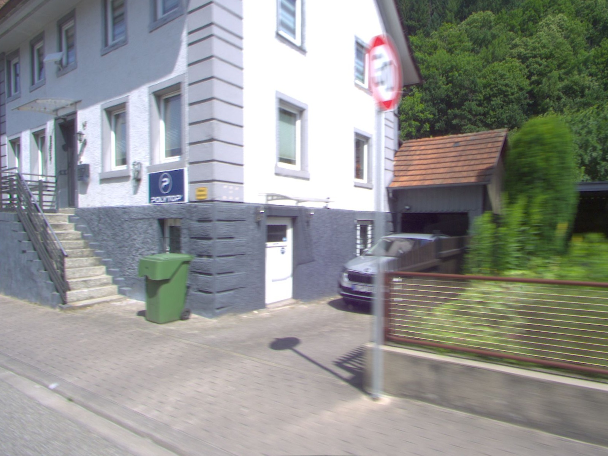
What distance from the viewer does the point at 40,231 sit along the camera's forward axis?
8.31 metres

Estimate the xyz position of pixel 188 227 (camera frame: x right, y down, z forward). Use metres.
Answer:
(-2.10, -0.01, 6.88)

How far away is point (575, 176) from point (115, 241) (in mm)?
8548

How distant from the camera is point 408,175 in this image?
12.3 metres

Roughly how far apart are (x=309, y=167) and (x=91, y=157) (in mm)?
5214

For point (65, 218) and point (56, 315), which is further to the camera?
point (65, 218)

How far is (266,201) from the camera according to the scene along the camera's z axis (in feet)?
24.7

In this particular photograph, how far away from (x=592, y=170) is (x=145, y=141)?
24.8 m

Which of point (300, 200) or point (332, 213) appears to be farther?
point (332, 213)

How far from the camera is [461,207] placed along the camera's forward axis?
11.2 meters

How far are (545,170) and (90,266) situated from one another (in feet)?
28.1

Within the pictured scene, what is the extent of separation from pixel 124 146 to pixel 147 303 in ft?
14.2

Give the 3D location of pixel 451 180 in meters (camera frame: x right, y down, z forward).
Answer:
(4.47, -1.38, 11.15)

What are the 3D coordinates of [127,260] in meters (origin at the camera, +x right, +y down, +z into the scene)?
(-3.79, 0.68, 8.17)

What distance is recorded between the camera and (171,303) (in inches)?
239

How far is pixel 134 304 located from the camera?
744 centimetres

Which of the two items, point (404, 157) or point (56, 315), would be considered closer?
point (56, 315)

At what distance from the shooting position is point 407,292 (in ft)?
12.5

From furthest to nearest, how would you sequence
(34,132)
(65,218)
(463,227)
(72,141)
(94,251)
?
(463,227)
(34,132)
(72,141)
(65,218)
(94,251)

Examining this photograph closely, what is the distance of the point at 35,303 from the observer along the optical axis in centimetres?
766

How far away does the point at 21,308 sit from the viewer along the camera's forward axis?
729 cm

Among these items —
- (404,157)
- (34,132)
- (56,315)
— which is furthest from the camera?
(404,157)

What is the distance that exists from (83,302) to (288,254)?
411 cm
